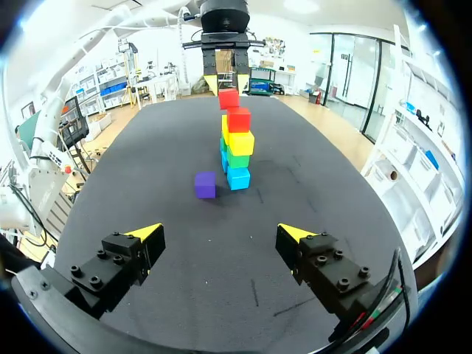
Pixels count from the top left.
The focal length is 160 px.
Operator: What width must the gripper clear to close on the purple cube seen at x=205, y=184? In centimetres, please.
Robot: 3.0 cm
